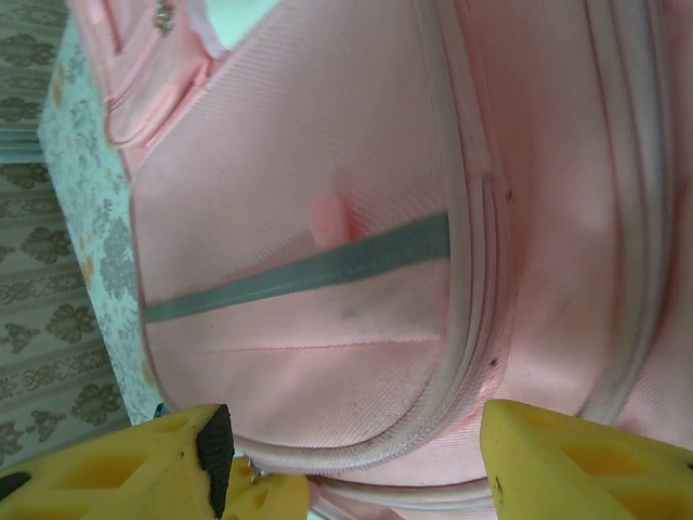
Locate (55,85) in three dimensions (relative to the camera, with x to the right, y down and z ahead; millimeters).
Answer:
(-405, -240, 575)

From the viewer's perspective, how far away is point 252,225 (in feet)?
0.540

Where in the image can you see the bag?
(325, 358)

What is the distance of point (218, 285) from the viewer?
0.176 meters

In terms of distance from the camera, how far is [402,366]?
0.116m

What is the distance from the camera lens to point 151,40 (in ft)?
0.688

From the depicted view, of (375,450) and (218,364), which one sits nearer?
(375,450)

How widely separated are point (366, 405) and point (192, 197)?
127 millimetres

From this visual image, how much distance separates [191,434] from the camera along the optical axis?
7.5 cm

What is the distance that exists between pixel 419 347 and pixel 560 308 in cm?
3.7

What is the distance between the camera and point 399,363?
0.117 metres

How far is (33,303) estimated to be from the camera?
68.0 centimetres

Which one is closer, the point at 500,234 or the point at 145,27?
the point at 500,234

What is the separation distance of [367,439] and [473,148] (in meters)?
0.084

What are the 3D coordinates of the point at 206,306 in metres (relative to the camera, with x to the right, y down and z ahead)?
(-0.061, 0.020, 0.179)

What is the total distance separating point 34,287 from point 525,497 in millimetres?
826

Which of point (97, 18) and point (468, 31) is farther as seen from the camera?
point (97, 18)

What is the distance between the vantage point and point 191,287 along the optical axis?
190mm
